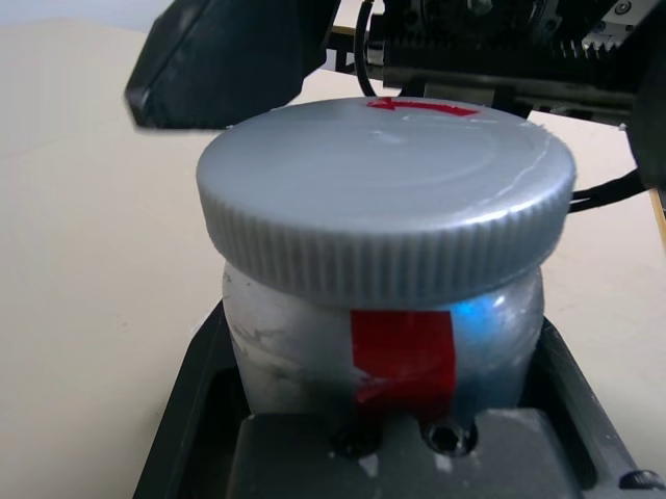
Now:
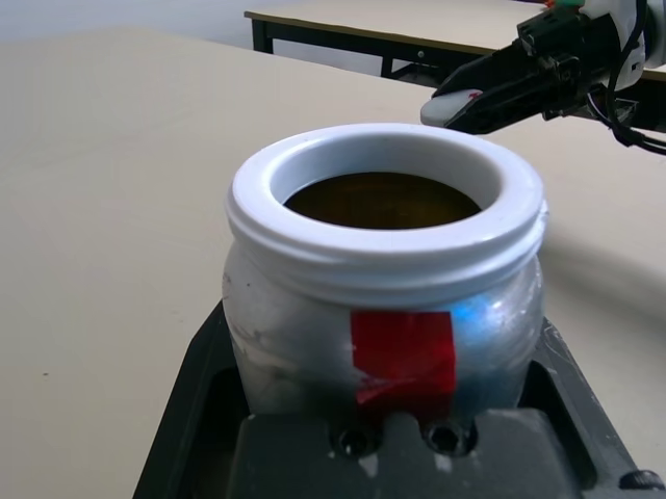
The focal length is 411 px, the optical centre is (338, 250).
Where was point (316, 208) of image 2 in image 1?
moved
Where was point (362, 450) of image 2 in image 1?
on the gripper
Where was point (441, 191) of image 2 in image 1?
moved
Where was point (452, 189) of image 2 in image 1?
moved
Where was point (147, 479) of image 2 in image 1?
on the gripper
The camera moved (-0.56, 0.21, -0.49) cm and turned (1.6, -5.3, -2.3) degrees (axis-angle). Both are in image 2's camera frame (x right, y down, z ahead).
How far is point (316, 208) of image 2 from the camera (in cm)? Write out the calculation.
Same point in image 1: it moved, so can't triangulate
Depth ≈ 9.8 cm
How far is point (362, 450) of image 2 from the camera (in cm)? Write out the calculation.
Same point in image 1: it moves with the camera, so can't triangulate
Depth ≈ 6.1 cm
